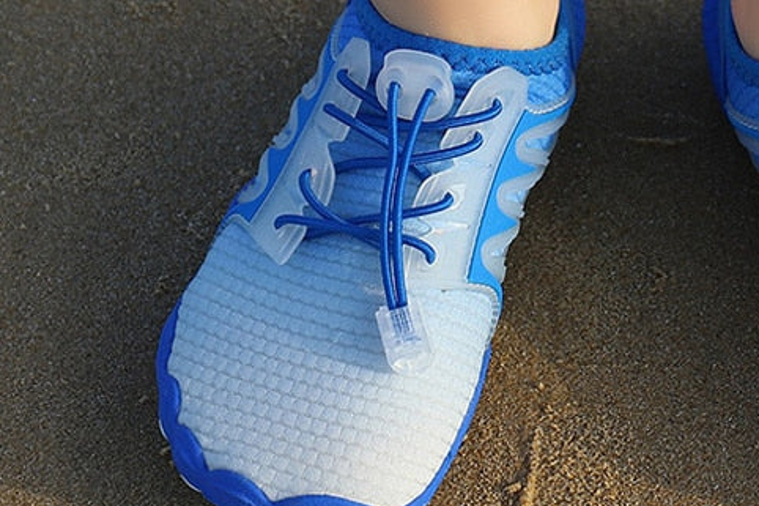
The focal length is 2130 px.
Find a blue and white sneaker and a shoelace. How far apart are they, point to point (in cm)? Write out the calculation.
Blue and white sneaker: at (364, 278), depth: about 56.4 cm
Shoelace: at (391, 200), depth: about 56.1 cm
Difference in the image plane: about 2.2 cm
Depth difference = 56.4 - 56.1 = 0.3 cm
Straight-line distance = sqrt(difference in the image plane^2 + depth difference^2) = sqrt(2.2^2 + 0.3^2) = 2.2 cm
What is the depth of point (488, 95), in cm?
57.5
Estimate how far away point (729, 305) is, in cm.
60.1
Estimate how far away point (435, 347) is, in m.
0.56
